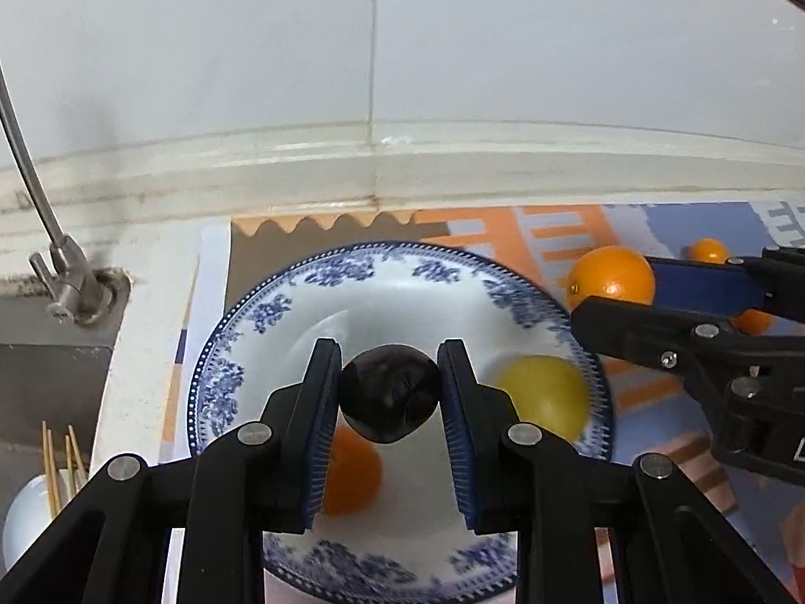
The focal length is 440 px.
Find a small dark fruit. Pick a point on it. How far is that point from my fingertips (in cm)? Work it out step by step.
Where the fingertips would meet: at (387, 354), depth ≈ 13.1 cm
Small dark fruit: at (391, 388), depth ≈ 10.5 cm
Forward = object depth - fingertip depth = 10.5 - 13.1 = -2.6 cm
Right of the fingertips ≈ 0.1 cm
Down from the fingertips ≈ 0.2 cm
Total distance = √(forward² + right² + down²) = √((-2.6)² + 0.1² + 0.2²) = 2.6 cm
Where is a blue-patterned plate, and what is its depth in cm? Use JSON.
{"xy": [407, 554], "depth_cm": 15.1}
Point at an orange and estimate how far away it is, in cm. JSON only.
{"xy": [614, 272], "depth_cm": 13.6}
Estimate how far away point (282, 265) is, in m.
0.284
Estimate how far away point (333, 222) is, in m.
0.312
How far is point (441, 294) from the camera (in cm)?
26.7
